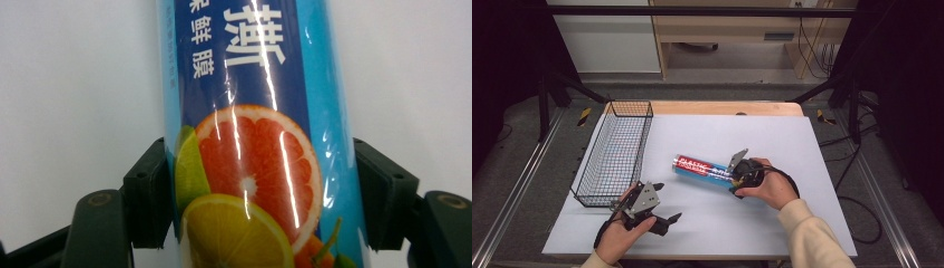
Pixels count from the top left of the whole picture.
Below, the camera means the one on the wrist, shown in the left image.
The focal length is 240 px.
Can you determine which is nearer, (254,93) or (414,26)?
(254,93)

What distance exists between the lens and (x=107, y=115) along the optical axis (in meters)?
0.118

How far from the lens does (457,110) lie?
5.94 inches

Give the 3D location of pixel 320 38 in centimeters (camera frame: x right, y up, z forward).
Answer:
(2.4, 2.7, 6.7)

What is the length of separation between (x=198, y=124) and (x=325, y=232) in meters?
0.041

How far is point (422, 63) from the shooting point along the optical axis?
0.495 ft

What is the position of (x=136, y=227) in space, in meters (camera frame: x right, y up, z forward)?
(-0.027, -0.026, 0.067)

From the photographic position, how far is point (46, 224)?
0.355 ft

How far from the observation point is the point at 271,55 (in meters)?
0.062

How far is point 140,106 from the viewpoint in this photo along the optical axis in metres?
0.121

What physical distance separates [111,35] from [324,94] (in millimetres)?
112

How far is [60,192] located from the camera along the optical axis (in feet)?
0.363

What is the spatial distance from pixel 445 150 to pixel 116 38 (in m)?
0.200

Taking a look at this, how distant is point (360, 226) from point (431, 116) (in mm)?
125

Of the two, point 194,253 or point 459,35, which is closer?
point 194,253

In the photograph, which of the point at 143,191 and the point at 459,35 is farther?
the point at 459,35

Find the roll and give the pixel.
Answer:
[250,168]

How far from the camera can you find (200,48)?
0.065m
